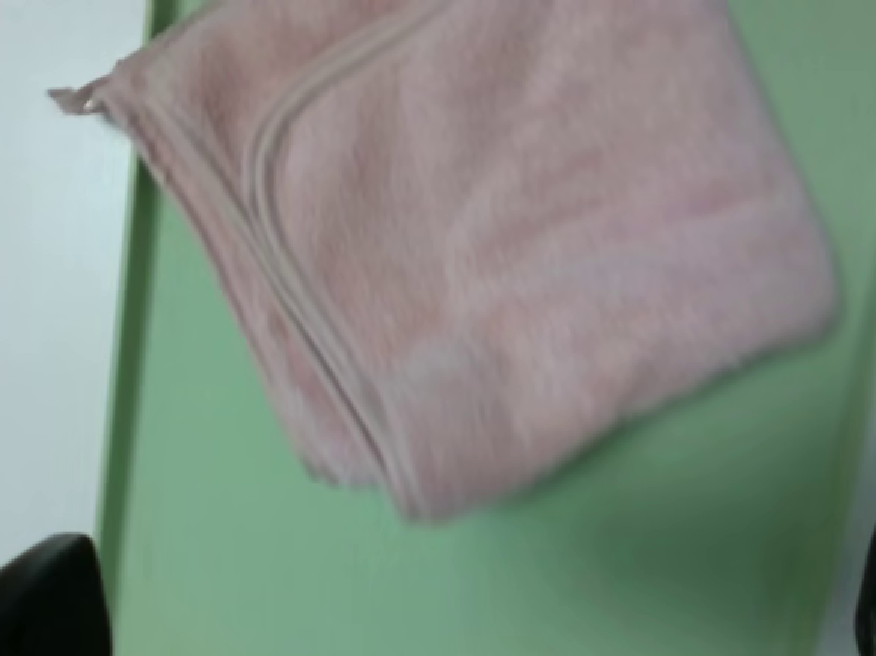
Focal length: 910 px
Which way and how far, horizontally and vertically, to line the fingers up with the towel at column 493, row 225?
Right by 0.013 m, up by 0.000 m.
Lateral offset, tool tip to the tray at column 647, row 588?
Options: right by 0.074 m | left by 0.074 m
right by 0.074 m
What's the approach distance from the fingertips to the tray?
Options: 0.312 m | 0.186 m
0.186 m
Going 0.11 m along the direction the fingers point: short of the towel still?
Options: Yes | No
Yes
